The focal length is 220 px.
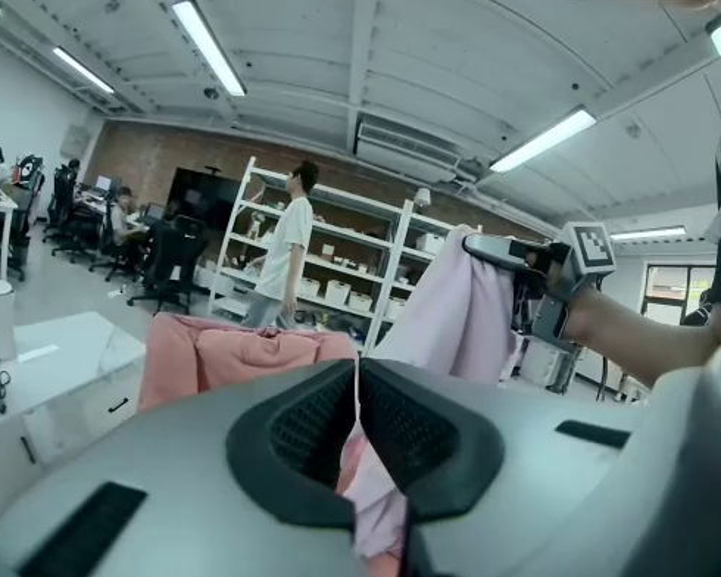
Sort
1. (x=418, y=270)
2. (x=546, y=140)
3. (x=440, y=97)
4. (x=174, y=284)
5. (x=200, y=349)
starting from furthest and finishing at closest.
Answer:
1. (x=418, y=270)
2. (x=174, y=284)
3. (x=440, y=97)
4. (x=546, y=140)
5. (x=200, y=349)

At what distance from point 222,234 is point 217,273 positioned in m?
0.786

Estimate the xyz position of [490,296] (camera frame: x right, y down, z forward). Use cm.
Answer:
(16.3, 1.4, 26.1)

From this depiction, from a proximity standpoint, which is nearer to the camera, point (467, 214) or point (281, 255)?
point (281, 255)

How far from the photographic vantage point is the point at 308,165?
1377 millimetres

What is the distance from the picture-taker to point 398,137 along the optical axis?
2.409 m

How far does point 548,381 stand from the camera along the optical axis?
3069 mm

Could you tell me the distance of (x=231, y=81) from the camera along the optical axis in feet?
5.084

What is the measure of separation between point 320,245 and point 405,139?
6.303ft

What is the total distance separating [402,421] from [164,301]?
3224 mm

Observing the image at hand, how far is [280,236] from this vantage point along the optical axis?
1.377 metres

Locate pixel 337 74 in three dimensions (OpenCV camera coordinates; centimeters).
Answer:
(-24.1, -229.7, 174.2)

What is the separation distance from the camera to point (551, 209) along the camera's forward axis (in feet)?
10.671

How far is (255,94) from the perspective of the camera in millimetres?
2280

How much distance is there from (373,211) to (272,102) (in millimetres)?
2241

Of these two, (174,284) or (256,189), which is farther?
(256,189)

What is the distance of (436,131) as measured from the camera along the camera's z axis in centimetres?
212.7

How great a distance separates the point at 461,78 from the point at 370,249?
2470mm

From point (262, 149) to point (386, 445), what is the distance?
4145 millimetres

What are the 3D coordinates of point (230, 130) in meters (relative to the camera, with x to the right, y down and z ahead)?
(-2.283, -2.669, 2.915)

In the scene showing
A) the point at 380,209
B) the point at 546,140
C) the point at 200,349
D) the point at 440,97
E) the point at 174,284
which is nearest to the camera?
the point at 200,349

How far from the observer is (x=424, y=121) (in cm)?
222.4
